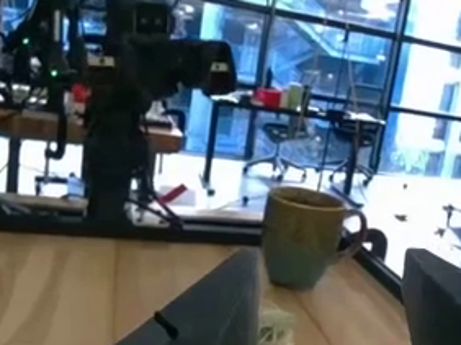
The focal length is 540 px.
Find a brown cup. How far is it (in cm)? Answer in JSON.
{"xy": [304, 215], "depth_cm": 63.0}
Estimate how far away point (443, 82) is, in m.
5.15
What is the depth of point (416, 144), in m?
5.18
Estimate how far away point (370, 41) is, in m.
4.97
